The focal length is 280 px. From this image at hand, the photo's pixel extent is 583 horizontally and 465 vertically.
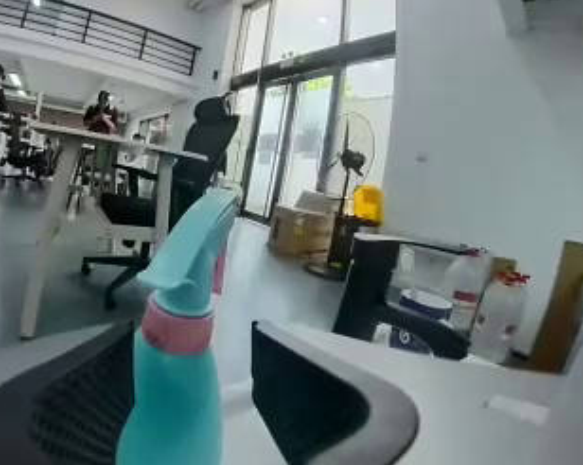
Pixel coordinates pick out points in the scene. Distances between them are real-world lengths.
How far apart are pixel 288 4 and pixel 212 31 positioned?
1.912m

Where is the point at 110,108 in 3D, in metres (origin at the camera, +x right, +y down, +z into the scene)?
(-2.479, -1.769, 3.226)

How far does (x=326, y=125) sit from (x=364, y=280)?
12.356 ft

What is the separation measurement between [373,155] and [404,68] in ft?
3.268

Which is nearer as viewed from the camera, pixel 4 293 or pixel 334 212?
pixel 4 293

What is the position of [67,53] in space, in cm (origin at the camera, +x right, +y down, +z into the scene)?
(-364.3, -309.5, 324.3)

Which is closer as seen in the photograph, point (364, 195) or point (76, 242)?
point (76, 242)

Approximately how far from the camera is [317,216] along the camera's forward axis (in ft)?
10.024

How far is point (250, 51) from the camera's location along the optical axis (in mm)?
4750

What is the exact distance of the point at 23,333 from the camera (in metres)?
0.660

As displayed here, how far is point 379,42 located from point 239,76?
2777 mm

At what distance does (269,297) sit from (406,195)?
1.742 meters

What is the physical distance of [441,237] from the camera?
2.615 m

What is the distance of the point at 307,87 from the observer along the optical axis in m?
3.959

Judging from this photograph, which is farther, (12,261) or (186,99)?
(186,99)

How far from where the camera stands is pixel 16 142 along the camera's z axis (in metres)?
2.653

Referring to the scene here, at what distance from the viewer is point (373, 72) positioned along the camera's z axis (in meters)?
3.285

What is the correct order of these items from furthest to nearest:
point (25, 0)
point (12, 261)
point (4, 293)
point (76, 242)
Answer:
1. point (25, 0)
2. point (76, 242)
3. point (12, 261)
4. point (4, 293)

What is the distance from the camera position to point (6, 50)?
2.446m

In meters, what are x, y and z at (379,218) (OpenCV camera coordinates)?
(0.877, -0.130, 2.971)

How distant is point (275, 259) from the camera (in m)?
2.741

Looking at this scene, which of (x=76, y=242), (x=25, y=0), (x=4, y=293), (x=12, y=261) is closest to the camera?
(x=4, y=293)

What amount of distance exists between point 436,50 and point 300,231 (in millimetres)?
2237
